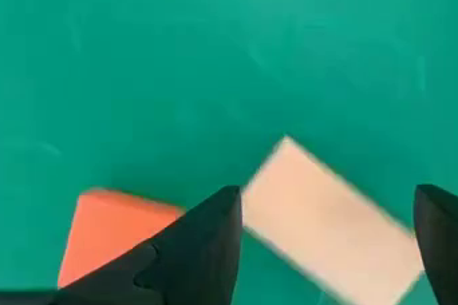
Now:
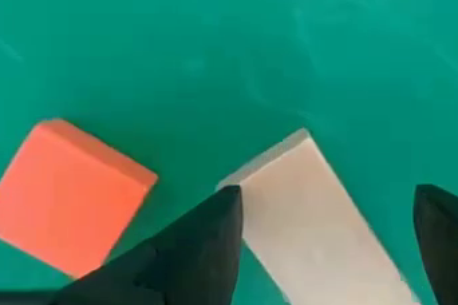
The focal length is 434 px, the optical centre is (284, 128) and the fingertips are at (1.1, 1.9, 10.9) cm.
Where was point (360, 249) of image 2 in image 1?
[364, 219]
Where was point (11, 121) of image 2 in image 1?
[64, 199]
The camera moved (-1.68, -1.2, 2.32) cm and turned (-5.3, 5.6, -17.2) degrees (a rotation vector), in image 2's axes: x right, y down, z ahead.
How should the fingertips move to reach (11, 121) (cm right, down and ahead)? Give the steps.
Match in image 1: (64, 199)
Lens distortion: small
Without the rotation = (64, 199) rotated by (5.3, -5.6, 17.2) degrees = (3, 84)
Parallax in y = 84 - 121 = -37 px
Pixels from centre = 84 - 128 = -44 px
Depth = (focal length * move down - pixels from centre * move ahead) / parallax = (434 * (-1.2) - (-44) * 2.32) / (-37) = (-520.8 - (-102.08)) / (-37) = -418.72 / (-37) = 11.3 cm
Right of the camera = (x - centre x) * depth / focal length = (11 - 284) * 11.3 / 434 = -7.1 cm
Down from the camera = (y - centre y) * depth / focal length = (121 - 128) * 11.3 / 434 = -0.2 cm
Offset = (right, down, depth) - fingertips = (-7.1, -0.2, 11.3) - (1.1, 1.9, 10.9) = (-8.2, -2.1, 0.4) cm
Between the fingers? no
